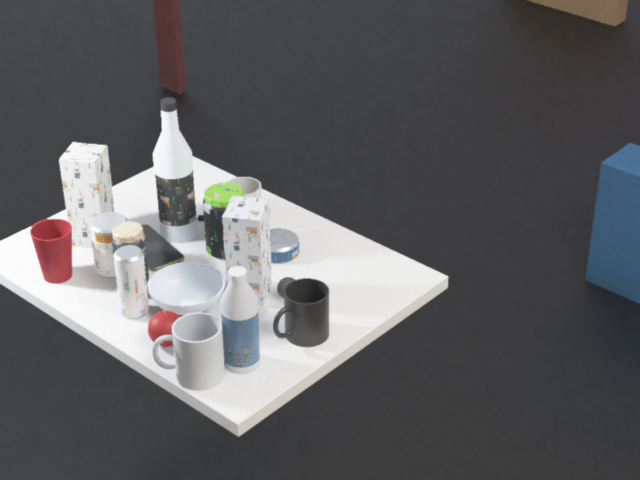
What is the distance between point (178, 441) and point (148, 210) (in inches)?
27.85

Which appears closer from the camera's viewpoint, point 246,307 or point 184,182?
point 246,307

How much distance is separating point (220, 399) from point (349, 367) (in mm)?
1212

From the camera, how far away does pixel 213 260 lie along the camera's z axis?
7.830 ft

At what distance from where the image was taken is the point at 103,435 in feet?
9.838

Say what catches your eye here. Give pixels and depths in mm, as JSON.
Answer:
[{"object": "bottle", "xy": [240, 324], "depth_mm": 2029}]

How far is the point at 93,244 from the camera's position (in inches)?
90.85

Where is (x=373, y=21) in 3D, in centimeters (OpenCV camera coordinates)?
(23.1, -94.4, 520.2)

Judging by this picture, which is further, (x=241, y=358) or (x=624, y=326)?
(x=624, y=326)

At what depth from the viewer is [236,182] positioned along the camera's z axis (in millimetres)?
2475

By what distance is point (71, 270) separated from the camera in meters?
2.332

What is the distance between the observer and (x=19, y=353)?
10.752 ft

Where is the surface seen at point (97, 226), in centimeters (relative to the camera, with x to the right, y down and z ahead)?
(-42.3, -2.6, 228.9)

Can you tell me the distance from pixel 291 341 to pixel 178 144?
467mm

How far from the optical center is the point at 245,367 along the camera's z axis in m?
2.080

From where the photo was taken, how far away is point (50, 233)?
2.329 meters

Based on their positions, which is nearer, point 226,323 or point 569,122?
point 226,323

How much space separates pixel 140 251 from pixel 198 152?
2.082 meters
